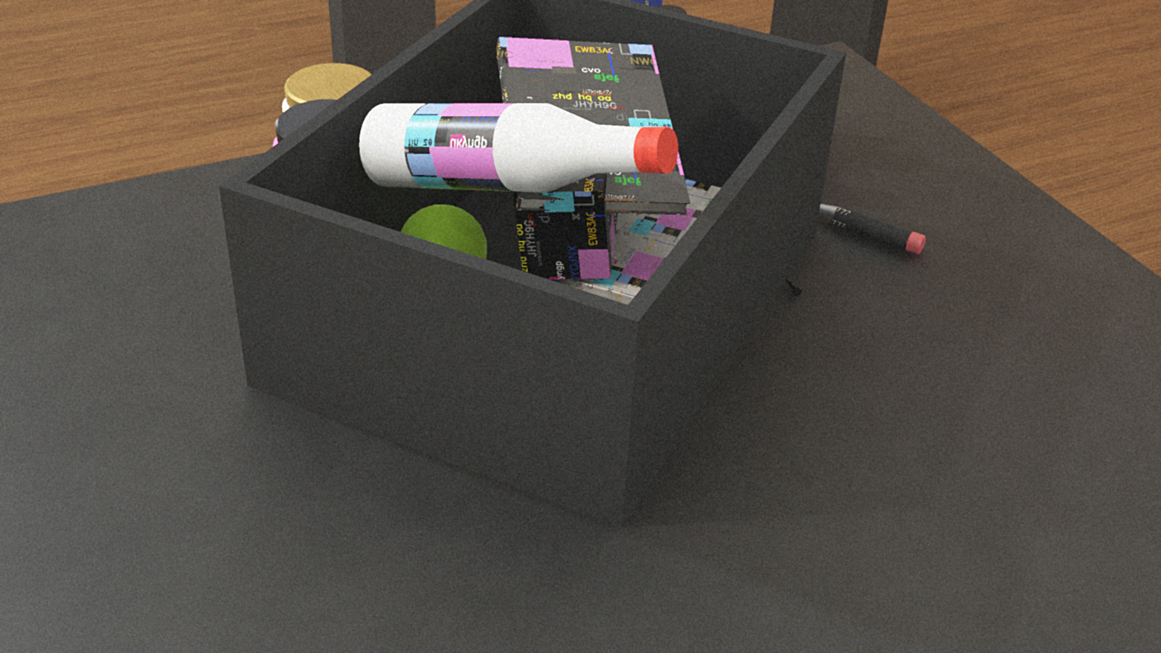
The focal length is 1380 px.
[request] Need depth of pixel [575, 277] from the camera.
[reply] 100.2 cm
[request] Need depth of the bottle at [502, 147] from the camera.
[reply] 92.1 cm
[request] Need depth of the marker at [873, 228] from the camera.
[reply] 117.9 cm
